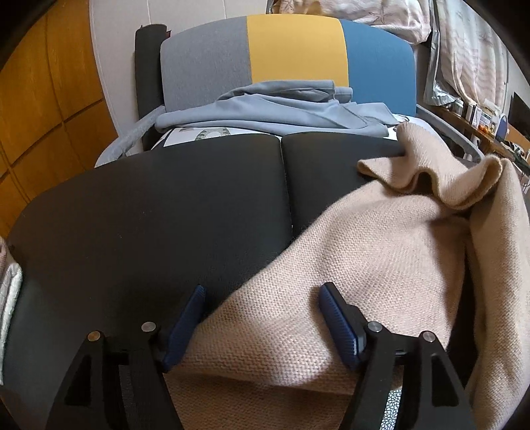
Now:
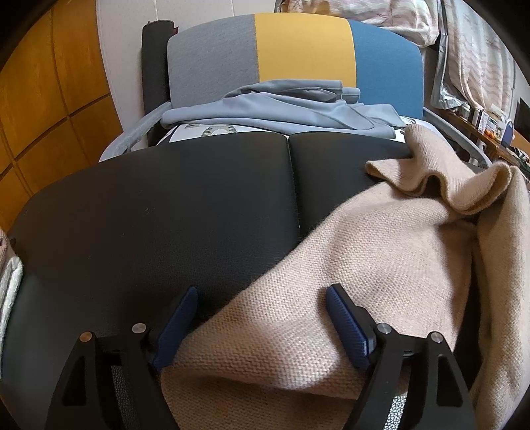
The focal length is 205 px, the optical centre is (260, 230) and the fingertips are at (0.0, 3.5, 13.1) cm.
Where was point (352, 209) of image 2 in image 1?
[344, 209]
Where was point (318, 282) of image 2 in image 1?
[310, 280]
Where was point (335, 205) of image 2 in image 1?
[327, 205]
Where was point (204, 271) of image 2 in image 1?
[199, 270]
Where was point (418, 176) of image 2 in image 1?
[409, 173]
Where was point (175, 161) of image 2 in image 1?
[170, 165]
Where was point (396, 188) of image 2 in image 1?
[387, 186]
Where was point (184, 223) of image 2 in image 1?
[179, 223]
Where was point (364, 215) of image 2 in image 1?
[355, 214]
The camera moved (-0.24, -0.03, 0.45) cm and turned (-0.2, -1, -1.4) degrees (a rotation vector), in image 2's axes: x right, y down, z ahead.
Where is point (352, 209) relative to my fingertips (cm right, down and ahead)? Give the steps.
Same point in image 1: (344, 209)
Lens distortion: small
Without the rotation = (344, 209) rotated by (0.2, 1, 1.4) degrees = (349, 210)
Disparity in x = 349 - 352 = -3 px, too small to triangulate
Depth by eye: about 15.3 cm
Right of the camera: about 7.5 cm
Down from the camera: about -1.7 cm
From the fingertips = (right, down, depth) - fingertips = (7.5, -1.7, 15.3) - (0.0, 3.5, 13.1) = (7.5, -5.2, 2.2) cm
Would the fingertips close on that exact spot? no
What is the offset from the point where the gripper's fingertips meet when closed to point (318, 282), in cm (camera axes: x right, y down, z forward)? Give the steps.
Same point in image 1: (310, 280)
Lens distortion: small
Without the rotation = (310, 280) rotated by (0.2, 1, 1.4) degrees = (313, 281)
Disparity in x = 313 - 318 = -5 px, too small to triangulate
Depth by eye: about 11.4 cm
Right of the camera: about 3.4 cm
Down from the camera: about 3.1 cm
From the fingertips = (right, down, depth) - fingertips = (3.4, 3.1, 11.4) - (0.0, 3.5, 13.1) = (3.4, -0.4, -1.7) cm
Would the fingertips close on that exact spot? maybe
